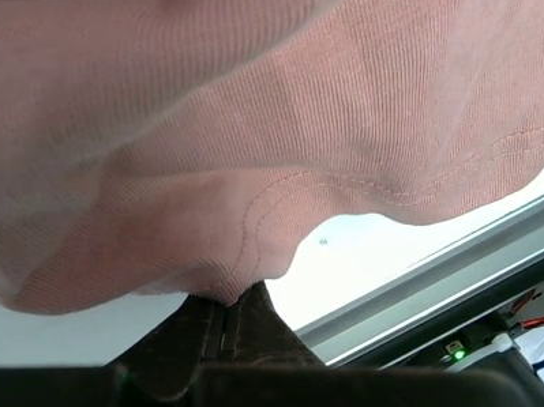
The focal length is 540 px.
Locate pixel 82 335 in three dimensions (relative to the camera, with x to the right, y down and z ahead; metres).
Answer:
(-0.053, 0.037, 0.146)

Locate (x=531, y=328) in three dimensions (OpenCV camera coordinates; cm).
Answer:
(14.9, 7.2, 30.9)

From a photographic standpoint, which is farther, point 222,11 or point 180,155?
point 180,155

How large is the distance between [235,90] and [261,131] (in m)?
0.011

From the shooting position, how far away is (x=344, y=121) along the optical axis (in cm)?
10.6

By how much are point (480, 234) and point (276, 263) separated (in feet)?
0.494

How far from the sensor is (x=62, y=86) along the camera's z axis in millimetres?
68

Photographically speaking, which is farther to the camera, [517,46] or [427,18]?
[517,46]

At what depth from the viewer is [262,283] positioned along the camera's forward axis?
0.126 meters

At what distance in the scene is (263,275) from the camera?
0.426 feet

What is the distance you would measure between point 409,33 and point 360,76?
0.038 ft

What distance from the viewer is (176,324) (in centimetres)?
9.9

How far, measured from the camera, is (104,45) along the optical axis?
6.7cm

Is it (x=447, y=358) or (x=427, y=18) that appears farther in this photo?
(x=447, y=358)

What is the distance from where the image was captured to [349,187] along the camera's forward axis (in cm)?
13.0

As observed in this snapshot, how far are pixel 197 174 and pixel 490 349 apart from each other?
0.637 feet

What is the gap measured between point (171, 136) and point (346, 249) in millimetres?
91

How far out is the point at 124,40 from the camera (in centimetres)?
6.7

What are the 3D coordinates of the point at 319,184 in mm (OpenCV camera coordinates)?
(11, -4, 127)

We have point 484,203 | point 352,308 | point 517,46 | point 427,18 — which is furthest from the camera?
point 352,308

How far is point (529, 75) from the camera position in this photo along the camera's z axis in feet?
0.419

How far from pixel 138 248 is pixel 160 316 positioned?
54 millimetres

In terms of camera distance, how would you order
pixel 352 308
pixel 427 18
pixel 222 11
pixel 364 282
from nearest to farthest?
pixel 222 11 → pixel 427 18 → pixel 364 282 → pixel 352 308
